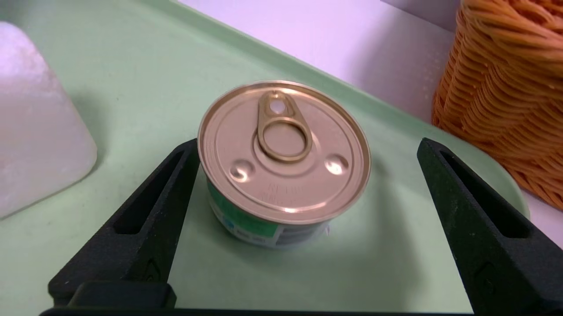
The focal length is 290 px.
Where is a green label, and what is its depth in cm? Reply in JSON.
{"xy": [255, 225], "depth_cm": 10.0}
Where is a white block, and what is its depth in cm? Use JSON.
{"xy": [47, 146], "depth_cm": 9.9}
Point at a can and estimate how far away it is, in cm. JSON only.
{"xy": [284, 148], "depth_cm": 10.9}
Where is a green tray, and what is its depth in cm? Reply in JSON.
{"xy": [145, 59], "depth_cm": 17.1}
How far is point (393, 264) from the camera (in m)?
0.126
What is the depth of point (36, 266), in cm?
10.1
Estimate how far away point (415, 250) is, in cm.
13.2
